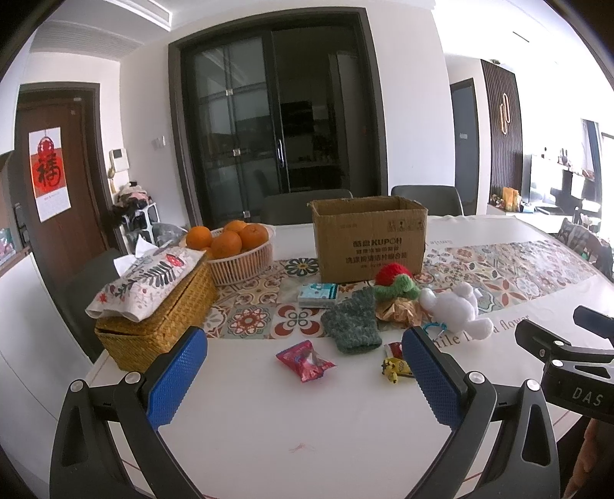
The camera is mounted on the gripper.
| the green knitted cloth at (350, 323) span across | 0.083 meters |
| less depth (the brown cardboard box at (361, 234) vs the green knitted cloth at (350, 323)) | the green knitted cloth |
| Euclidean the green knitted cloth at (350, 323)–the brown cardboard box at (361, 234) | 0.177 meters |
